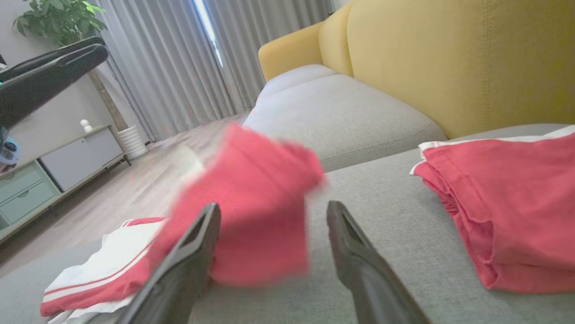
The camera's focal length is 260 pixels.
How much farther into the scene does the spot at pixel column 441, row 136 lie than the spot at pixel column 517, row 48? Roughly 4.7 inches
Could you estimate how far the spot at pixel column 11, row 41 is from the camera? Roughly 89.8 inches
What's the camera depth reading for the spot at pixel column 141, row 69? Roughly 139.6 inches
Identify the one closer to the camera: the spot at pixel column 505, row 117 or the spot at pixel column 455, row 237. The spot at pixel column 455, row 237
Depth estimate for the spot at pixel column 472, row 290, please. Roughly 6.8 inches
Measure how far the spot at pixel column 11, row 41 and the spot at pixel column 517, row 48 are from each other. Roughly 141.2 inches
